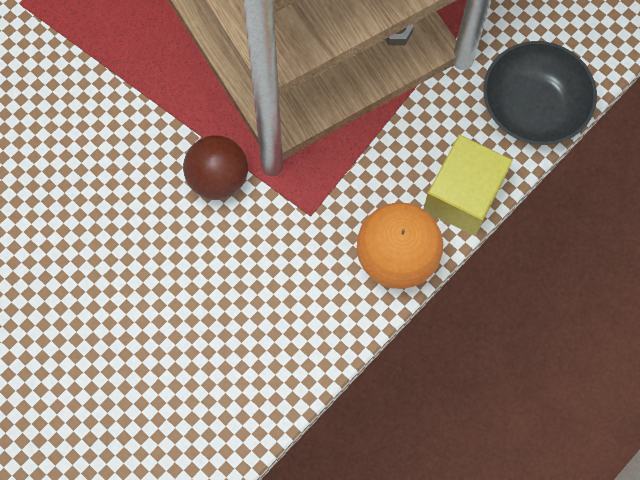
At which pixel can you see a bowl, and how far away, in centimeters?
(540, 92), 110.1 centimeters

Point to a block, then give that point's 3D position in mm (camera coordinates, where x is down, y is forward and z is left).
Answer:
(467, 184), at (-48, 1026, -126)

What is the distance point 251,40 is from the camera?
830mm

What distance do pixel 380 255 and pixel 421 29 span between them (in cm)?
23.8

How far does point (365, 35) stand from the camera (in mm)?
949

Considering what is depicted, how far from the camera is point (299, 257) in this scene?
3.462ft

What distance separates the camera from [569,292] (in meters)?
1.826

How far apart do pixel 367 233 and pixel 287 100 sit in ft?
0.521

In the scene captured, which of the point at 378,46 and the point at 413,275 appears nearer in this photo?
the point at 413,275

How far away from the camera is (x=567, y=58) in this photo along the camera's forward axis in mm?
1092

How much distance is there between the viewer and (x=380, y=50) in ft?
3.596

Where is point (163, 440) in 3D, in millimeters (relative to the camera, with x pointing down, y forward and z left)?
(168, 1005, 132)

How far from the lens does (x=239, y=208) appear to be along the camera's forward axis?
1069 mm

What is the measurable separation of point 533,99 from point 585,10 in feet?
0.358

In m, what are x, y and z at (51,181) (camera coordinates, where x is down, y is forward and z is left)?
(-0.053, 1.075, 0.241)

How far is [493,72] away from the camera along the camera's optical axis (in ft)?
3.566

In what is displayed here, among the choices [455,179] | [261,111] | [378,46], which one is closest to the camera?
[261,111]

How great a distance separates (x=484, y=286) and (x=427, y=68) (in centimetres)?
78.7

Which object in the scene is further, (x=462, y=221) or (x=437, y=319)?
(x=437, y=319)
